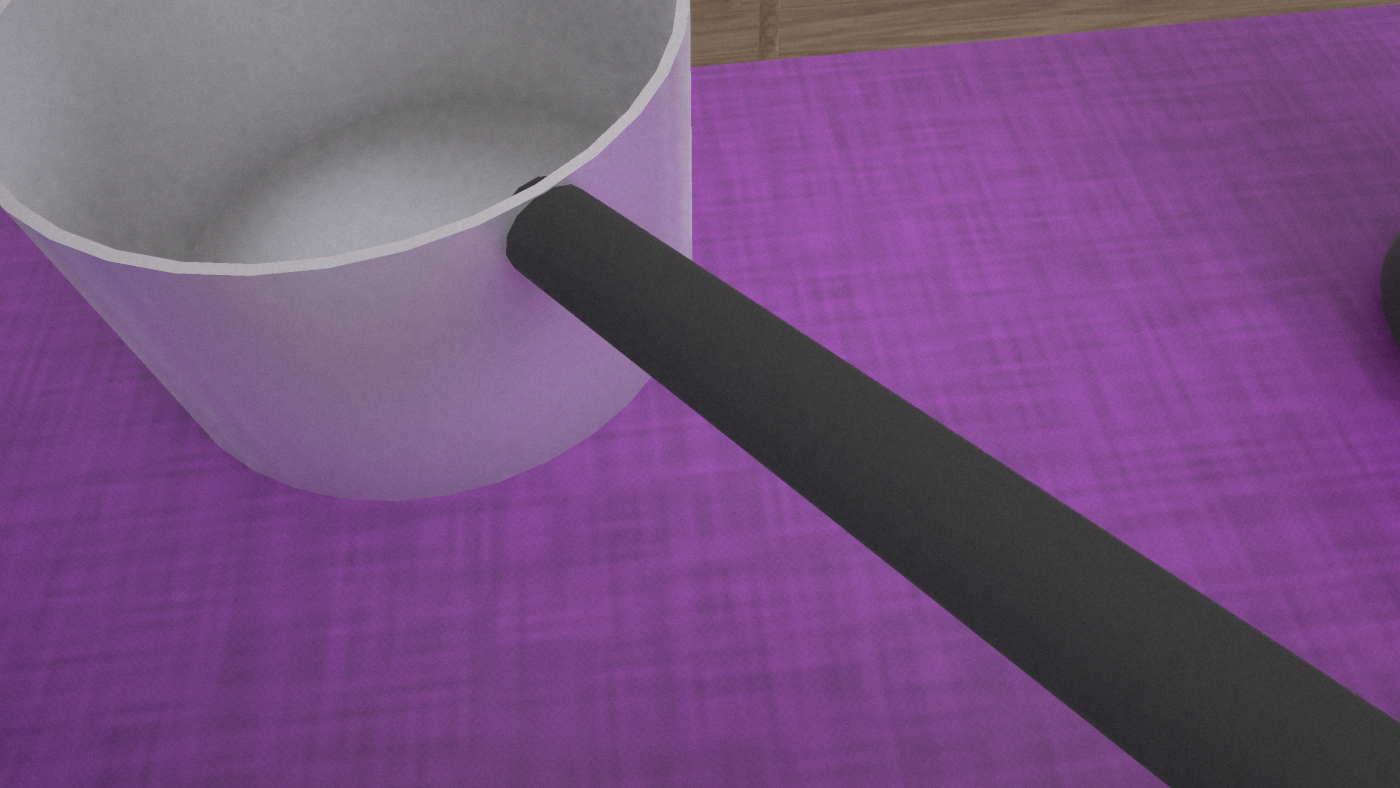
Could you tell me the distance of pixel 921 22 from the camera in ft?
5.694

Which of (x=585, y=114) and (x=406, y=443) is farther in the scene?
(x=585, y=114)

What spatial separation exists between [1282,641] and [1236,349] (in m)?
0.090

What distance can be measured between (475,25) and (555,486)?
0.166 metres

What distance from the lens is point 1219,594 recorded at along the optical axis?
0.800 ft

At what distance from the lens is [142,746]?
23.0cm

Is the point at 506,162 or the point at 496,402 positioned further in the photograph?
the point at 506,162

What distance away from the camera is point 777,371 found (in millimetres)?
154

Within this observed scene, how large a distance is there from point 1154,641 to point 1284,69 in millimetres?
326

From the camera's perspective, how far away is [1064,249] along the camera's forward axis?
0.310m

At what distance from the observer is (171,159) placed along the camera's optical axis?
0.984 ft

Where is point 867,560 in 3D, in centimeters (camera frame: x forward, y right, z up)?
(25.2, 4.3, -4.3)

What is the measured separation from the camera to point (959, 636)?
0.239m

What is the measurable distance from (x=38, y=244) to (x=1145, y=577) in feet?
0.714

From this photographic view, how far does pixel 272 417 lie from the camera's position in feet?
0.760

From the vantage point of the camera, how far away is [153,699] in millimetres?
236

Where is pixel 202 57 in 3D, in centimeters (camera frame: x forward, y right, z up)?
(29.8, -15.2, 10.3)

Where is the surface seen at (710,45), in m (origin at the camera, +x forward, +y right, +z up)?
(1.714, 0.018, 0.613)

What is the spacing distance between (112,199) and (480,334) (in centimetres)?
13.7

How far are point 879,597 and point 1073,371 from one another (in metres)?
0.094
